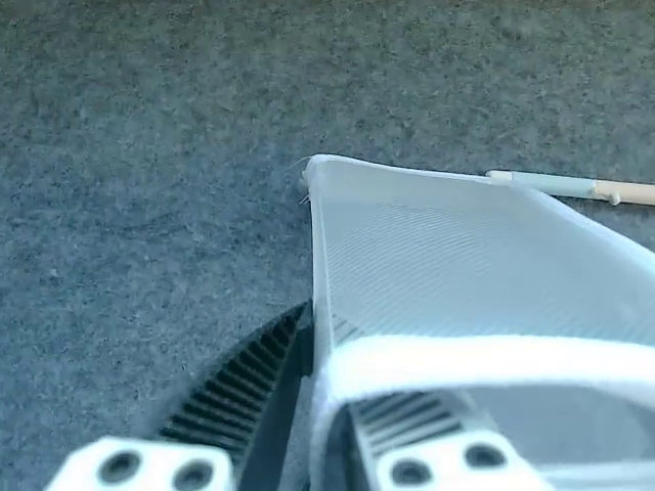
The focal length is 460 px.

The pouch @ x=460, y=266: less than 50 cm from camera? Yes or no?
Yes.
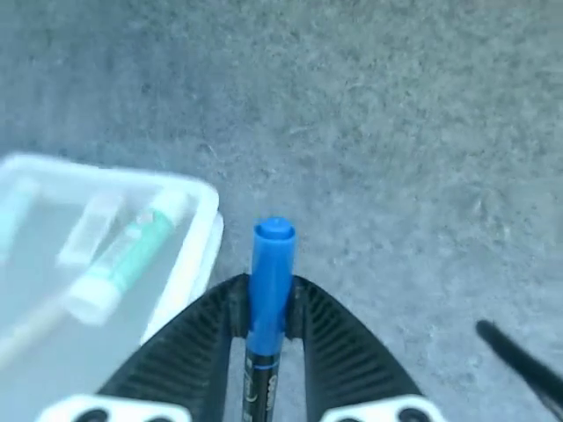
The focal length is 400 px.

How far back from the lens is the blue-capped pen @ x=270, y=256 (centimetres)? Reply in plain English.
I'd estimate 11.6 cm.
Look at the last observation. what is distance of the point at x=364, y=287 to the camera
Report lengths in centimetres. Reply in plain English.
It's 23.3 cm away.
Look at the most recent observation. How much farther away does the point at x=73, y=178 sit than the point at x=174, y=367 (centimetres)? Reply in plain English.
14.4 cm, approximately.
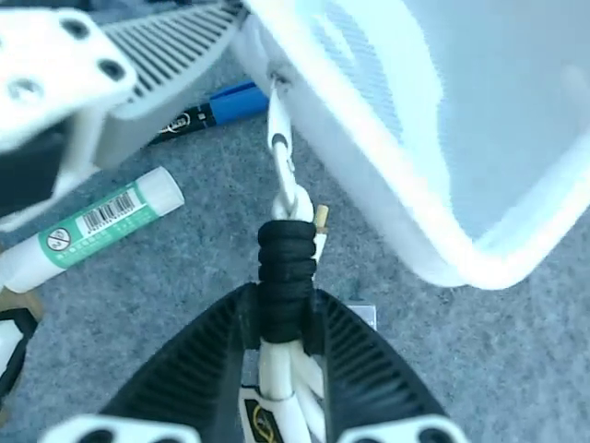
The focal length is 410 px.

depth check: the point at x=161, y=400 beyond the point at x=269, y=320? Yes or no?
No.
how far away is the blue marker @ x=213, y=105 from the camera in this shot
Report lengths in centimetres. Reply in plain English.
Maybe 19.6 cm.
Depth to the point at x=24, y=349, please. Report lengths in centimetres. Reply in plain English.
18.8 cm.
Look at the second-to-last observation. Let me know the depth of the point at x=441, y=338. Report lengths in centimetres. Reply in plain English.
Approximately 23.1 cm.
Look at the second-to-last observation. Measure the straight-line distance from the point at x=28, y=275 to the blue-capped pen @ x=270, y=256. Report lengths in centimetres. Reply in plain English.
Looks like 20.3 cm.
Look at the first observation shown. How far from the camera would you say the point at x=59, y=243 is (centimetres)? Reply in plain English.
28.5 cm, roughly.
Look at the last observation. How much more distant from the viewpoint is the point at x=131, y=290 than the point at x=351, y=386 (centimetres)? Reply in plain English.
The gap is 10.6 cm.
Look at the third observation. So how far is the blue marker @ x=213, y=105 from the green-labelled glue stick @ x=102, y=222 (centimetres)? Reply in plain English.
~7.2 cm
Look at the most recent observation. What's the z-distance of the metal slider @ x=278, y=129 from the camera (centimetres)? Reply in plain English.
The camera is 12.9 cm from the metal slider @ x=278, y=129.
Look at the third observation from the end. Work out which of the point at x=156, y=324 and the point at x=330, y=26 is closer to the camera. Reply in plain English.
That's the point at x=156, y=324.
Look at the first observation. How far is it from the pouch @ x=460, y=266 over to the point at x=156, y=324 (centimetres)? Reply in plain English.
It comes to 17.4 cm.
